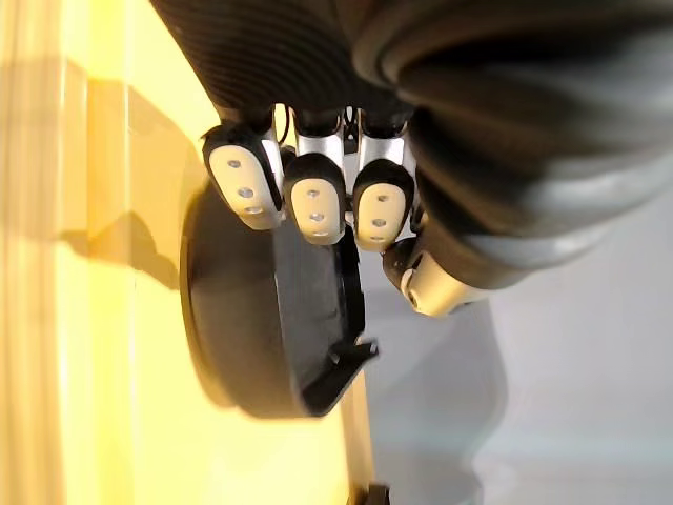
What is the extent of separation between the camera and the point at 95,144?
0.088 metres

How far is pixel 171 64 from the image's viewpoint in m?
0.126

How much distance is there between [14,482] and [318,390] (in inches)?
5.75

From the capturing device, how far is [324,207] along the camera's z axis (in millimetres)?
100

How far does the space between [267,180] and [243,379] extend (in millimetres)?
81

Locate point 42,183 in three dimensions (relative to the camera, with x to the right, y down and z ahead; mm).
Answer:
(-72, -19, 75)

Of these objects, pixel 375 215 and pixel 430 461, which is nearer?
pixel 375 215

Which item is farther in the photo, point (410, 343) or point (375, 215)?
point (410, 343)

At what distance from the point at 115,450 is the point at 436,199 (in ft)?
0.344

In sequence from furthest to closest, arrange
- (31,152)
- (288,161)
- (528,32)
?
(288,161) > (31,152) > (528,32)

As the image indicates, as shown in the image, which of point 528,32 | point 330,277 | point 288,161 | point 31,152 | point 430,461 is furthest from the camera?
point 430,461

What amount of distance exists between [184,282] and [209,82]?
0.263 ft

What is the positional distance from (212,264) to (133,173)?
0.039 meters

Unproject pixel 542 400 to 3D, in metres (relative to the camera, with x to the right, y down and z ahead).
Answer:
(0.433, 0.308, 0.710)

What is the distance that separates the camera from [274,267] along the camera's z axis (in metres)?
0.115

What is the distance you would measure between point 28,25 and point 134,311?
80mm

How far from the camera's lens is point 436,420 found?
73.8 cm

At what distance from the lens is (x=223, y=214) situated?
0.126m

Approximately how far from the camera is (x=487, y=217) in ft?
0.185

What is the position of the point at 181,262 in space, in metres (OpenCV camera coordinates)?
(-0.063, 0.000, 0.121)

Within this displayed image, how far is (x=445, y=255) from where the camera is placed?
0.076 m

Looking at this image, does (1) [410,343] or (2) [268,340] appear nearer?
(2) [268,340]

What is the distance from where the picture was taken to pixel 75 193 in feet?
0.260
